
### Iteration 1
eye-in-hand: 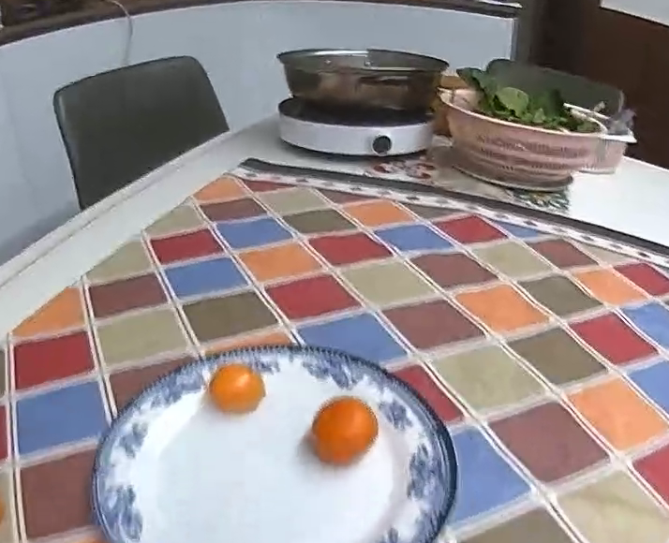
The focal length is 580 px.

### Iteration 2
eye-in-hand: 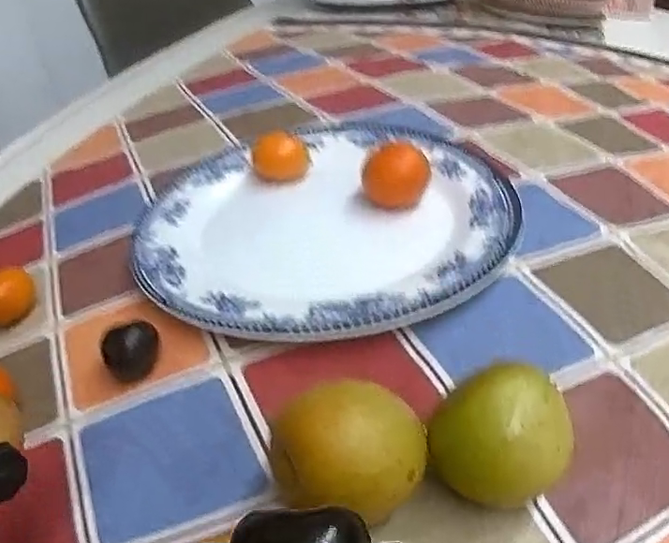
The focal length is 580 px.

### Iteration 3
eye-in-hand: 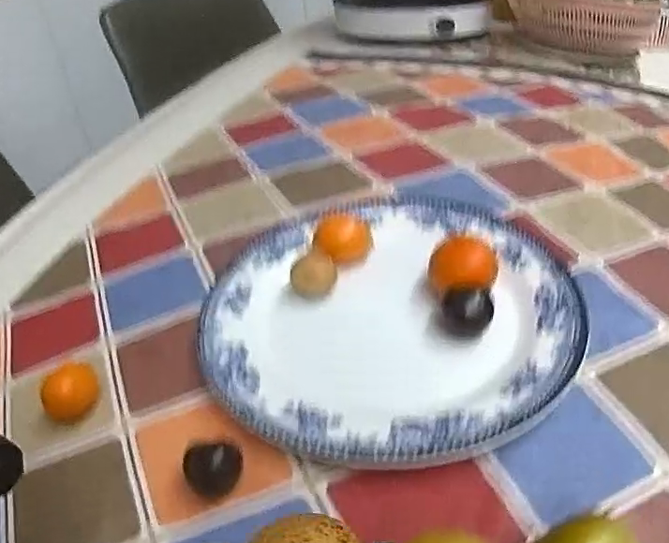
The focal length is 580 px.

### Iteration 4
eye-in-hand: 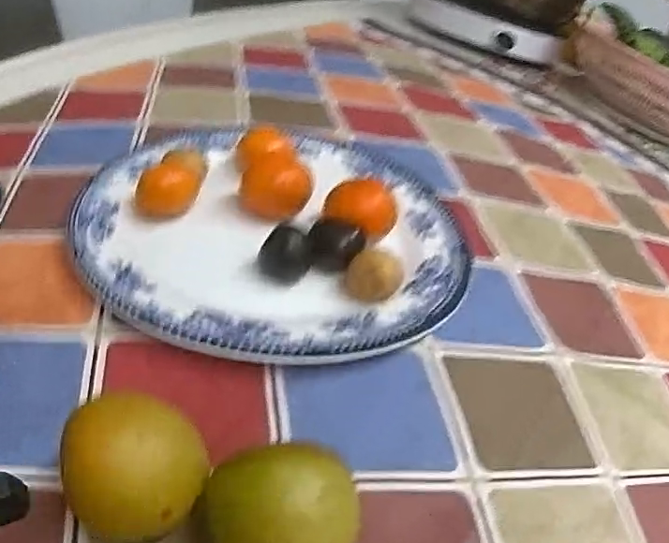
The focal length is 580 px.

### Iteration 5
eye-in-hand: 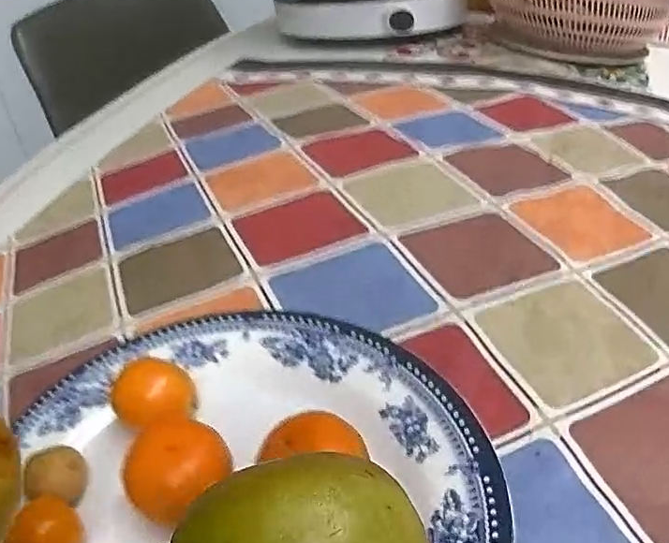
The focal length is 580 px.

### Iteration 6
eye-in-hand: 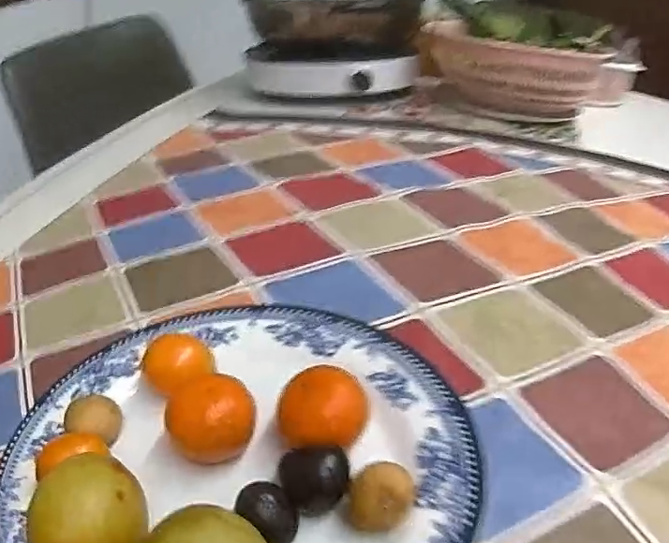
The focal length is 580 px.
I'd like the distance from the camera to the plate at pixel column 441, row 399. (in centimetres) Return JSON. {"estimate_cm": 26.0}
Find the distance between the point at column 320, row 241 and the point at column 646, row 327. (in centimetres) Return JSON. {"estimate_cm": 23.3}
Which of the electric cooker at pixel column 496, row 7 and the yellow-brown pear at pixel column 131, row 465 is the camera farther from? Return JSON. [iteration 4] {"estimate": "electric cooker"}
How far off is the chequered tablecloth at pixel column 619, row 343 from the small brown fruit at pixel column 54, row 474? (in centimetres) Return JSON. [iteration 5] {"estimate_cm": 25.3}
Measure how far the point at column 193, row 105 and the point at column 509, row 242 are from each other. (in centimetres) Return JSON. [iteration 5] {"estimate_cm": 38.2}
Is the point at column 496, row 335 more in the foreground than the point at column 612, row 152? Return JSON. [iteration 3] {"estimate": true}
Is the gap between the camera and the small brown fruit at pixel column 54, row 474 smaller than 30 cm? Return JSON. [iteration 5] {"estimate": true}
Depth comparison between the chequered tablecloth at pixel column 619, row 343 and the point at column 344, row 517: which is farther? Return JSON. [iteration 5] {"estimate": "chequered tablecloth at pixel column 619, row 343"}
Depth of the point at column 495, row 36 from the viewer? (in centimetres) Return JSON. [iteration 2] {"estimate_cm": 67.4}
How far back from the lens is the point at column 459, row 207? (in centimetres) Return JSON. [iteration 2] {"estimate_cm": 32.7}
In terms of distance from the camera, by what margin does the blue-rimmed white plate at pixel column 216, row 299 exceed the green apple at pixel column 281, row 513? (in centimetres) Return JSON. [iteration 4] {"estimate_cm": 12.0}
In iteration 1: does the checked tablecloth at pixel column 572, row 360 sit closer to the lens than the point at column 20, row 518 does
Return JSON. {"estimate": false}
